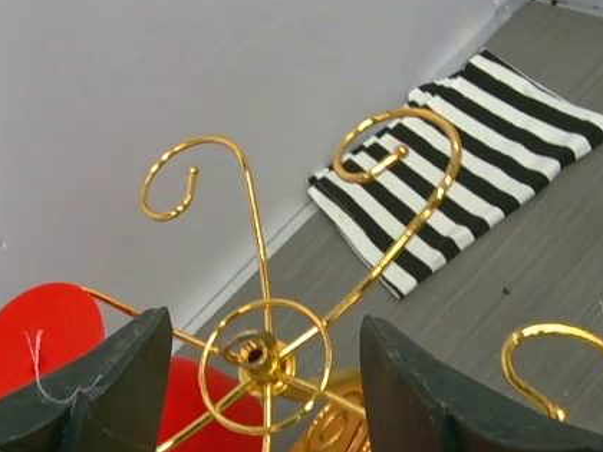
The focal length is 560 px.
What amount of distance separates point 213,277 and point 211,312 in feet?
0.132

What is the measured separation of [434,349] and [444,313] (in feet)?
0.127

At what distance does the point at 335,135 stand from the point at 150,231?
255 mm

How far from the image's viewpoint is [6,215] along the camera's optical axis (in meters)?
0.453

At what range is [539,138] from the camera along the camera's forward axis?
617 millimetres

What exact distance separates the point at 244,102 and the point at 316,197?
0.513ft

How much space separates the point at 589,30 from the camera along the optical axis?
0.700 meters

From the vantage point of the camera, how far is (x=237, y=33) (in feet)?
1.725

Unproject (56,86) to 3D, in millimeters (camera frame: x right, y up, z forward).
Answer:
(-192, 109, 436)

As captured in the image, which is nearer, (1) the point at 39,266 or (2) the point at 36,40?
(2) the point at 36,40

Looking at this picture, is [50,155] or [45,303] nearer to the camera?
[45,303]

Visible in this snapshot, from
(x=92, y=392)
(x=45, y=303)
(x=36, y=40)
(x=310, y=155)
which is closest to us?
(x=92, y=392)

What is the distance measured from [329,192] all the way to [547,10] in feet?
1.219

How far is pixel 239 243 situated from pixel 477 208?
0.869 ft

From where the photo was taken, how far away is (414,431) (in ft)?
0.300

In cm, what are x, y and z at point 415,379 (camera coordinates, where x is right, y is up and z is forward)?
(2.0, -2.6, 9.6)

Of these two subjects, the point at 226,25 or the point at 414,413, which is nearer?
the point at 414,413

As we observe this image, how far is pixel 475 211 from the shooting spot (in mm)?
594

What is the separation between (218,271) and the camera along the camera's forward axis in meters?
0.655

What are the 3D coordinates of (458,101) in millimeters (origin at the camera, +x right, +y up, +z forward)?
(186, 147, 686)

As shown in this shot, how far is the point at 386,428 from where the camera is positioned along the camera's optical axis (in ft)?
0.367

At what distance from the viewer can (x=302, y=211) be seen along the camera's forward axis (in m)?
0.682

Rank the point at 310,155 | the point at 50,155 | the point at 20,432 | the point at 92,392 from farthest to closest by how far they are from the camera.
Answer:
the point at 310,155 → the point at 50,155 → the point at 92,392 → the point at 20,432
